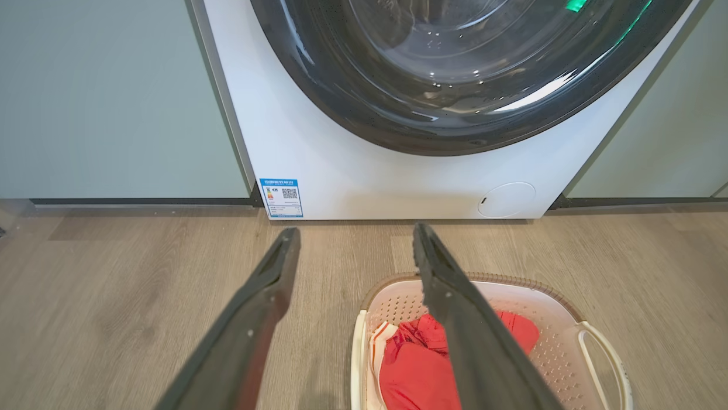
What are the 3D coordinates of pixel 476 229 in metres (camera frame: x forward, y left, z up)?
(0.652, -0.256, -0.056)

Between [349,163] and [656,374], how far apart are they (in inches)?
25.16

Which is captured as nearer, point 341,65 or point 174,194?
point 341,65

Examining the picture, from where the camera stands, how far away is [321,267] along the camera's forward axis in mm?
570

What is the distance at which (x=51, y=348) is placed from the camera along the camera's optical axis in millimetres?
452

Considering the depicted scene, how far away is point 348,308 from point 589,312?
0.46 m

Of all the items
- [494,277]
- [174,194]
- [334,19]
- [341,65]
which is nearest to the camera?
[334,19]

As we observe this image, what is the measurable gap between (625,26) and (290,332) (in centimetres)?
62.3

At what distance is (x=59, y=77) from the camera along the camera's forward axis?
0.36 meters

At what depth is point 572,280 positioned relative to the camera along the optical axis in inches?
22.84

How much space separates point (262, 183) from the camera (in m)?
0.52

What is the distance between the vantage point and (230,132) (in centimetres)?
44.8

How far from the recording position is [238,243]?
0.60 meters

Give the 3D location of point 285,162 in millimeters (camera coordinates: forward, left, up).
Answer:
(485, 134, 72)

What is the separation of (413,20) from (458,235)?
44.2 centimetres

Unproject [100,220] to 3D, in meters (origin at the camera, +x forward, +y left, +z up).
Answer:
(0.629, 0.593, -0.035)

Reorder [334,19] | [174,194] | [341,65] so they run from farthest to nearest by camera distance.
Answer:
[174,194] > [341,65] > [334,19]

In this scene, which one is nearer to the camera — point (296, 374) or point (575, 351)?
point (575, 351)

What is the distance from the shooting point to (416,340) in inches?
17.12

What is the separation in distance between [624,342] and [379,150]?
561 mm

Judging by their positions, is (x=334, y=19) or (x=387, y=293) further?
(x=387, y=293)

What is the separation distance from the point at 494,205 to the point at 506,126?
9.43 inches

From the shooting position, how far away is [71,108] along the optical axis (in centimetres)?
39.8
